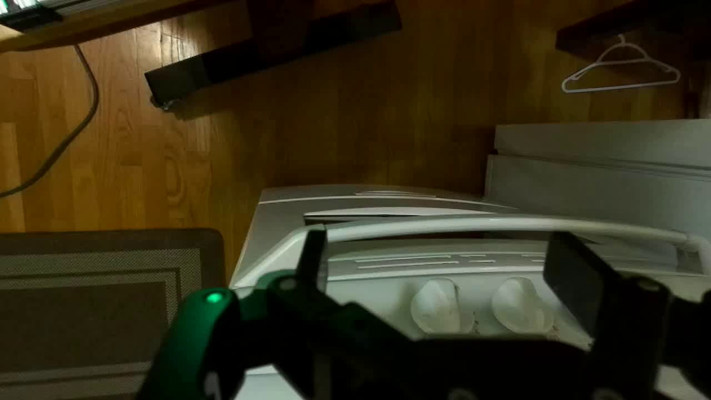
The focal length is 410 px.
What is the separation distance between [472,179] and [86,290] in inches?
43.19

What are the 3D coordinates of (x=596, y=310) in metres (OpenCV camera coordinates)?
(0.074, 0.034, 0.127)

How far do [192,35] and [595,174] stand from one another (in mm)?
965

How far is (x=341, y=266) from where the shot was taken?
0.40 metres

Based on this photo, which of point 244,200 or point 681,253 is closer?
point 681,253

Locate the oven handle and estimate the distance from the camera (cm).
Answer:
[499, 224], 42.1 cm

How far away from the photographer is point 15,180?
101.0 centimetres

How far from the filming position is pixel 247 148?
1.08 metres

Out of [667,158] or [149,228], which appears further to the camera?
[149,228]

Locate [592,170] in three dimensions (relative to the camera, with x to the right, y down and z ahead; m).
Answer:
(0.424, -0.057, 0.737)

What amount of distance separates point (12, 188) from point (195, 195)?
42.7cm

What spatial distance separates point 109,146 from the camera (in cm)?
103.4

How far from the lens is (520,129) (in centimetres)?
102.0

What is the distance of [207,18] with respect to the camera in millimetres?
1026

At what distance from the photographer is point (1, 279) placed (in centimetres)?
102.9

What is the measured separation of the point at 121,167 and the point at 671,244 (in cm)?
113.8

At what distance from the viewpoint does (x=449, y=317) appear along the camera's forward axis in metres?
0.32

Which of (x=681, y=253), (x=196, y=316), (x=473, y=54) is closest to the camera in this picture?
(x=196, y=316)
